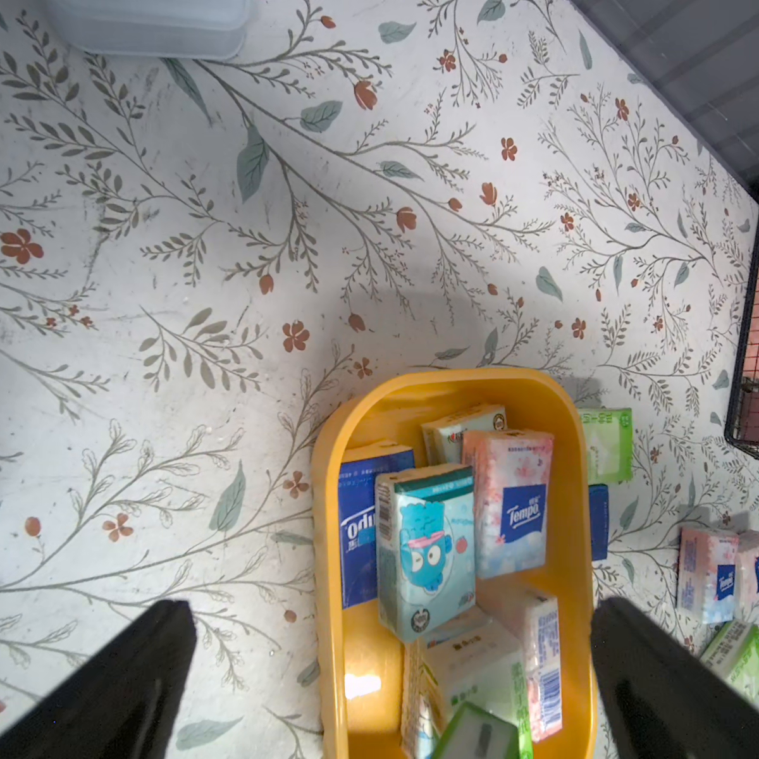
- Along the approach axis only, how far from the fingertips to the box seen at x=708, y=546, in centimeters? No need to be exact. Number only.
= 21
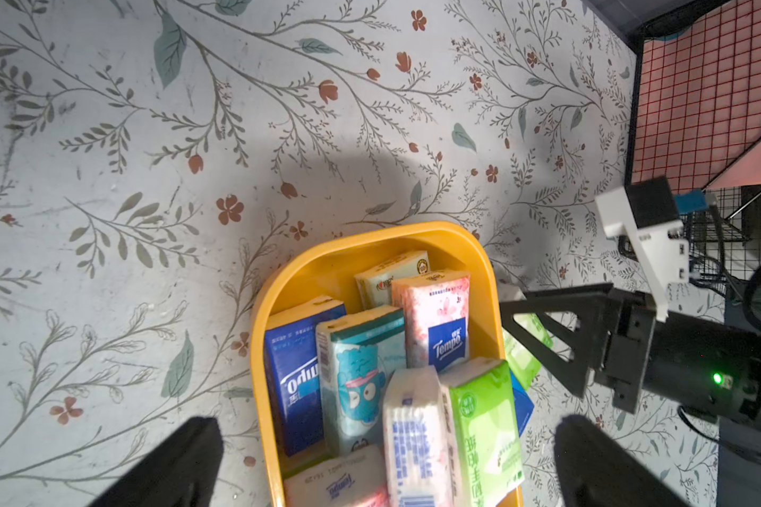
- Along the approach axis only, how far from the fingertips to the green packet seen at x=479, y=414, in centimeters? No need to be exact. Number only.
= 8
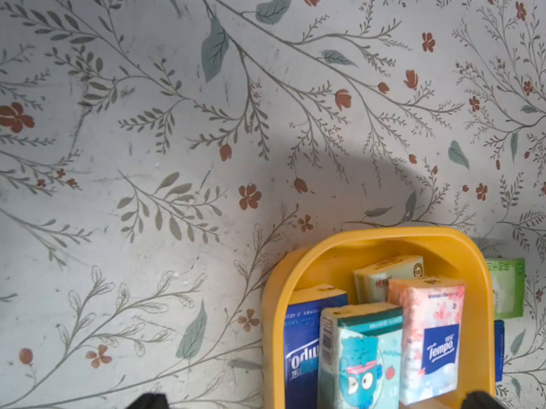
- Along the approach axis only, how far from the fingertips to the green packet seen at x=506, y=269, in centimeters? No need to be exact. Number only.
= 17
